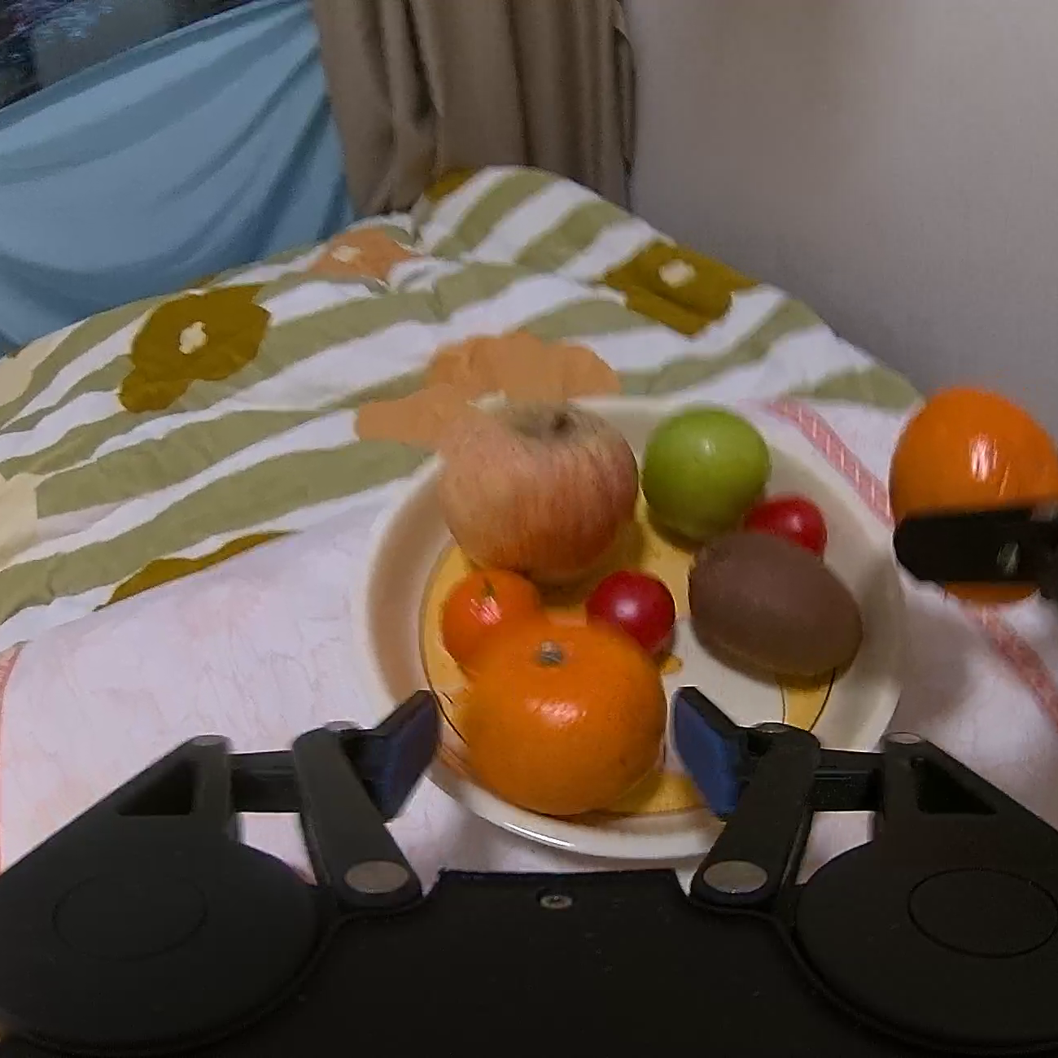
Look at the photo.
<question>Would the green apple make it through a 30mm-wide passage?</question>
<answer>no</answer>
<question>In the actual world, the bowl at (x=415, y=560) is how far from the green apple at (x=705, y=472)?</question>
<answer>approximately 117mm</answer>
<question>Can you tell how far the bowl is from the camera?</question>
<answer>approximately 233mm</answer>
<question>i need the depth for the green apple</question>
<answer>approximately 226mm</answer>
